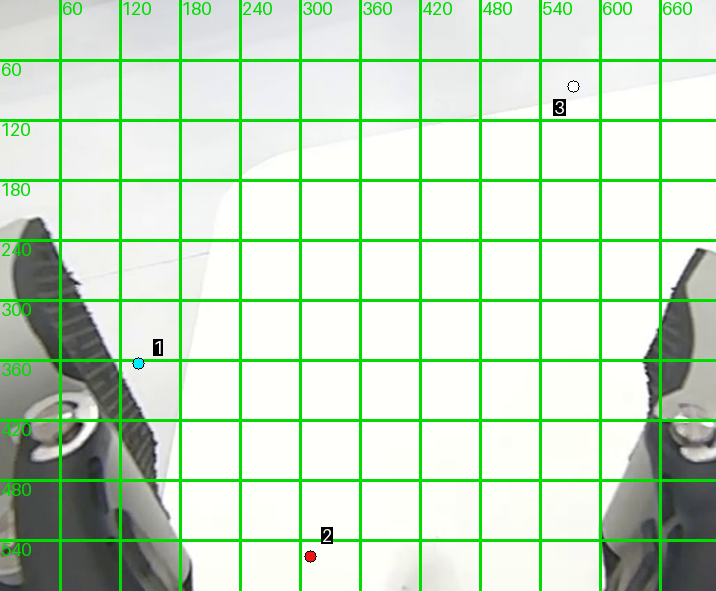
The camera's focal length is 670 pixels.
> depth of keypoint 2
~0.9ft
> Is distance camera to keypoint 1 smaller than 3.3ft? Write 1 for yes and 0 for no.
0
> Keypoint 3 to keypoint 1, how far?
~3.7ft
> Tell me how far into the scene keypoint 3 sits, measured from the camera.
~5.0ft
